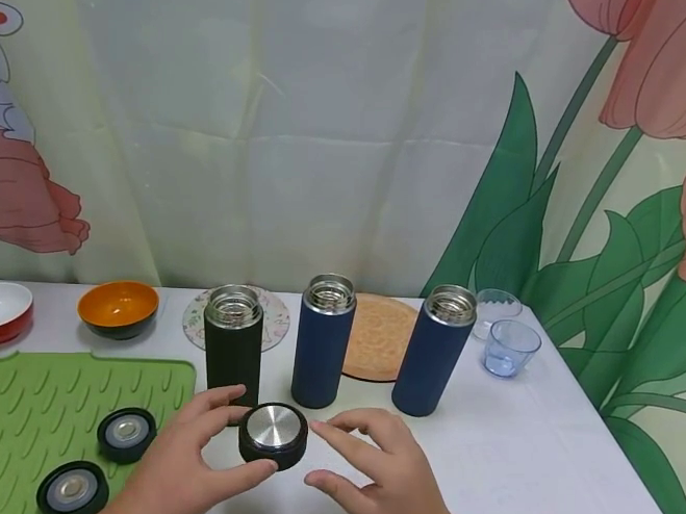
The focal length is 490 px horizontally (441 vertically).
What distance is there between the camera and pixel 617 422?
0.725 m

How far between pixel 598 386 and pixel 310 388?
530 mm

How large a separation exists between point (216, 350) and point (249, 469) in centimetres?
18.5

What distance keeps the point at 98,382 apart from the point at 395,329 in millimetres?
460

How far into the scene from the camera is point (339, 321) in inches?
23.56

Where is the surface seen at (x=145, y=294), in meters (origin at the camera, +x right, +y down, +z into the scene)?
(-0.304, 0.064, 0.731)

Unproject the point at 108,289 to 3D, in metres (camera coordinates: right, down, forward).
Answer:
(-0.348, 0.054, 0.704)

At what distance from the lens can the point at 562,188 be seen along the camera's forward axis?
2.685 ft

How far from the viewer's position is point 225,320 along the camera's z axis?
52.2 centimetres

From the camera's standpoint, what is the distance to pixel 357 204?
2.616 ft

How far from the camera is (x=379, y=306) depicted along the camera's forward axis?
0.869 metres

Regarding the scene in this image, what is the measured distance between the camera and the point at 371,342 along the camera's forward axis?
0.777 metres

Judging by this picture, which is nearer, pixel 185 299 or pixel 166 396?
pixel 166 396

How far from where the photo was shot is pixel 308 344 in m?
0.602

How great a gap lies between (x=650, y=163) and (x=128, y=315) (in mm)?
846

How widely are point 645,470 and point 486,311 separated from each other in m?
0.313

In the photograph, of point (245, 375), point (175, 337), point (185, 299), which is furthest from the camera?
point (185, 299)

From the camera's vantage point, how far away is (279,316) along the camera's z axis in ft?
2.643

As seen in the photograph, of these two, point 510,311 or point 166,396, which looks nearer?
point 166,396

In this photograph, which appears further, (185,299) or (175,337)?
(185,299)

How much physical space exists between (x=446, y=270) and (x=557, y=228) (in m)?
0.211

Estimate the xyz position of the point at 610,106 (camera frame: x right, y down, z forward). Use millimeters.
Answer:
(402, -250, 761)

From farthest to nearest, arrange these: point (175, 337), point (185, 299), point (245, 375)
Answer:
point (185, 299)
point (175, 337)
point (245, 375)
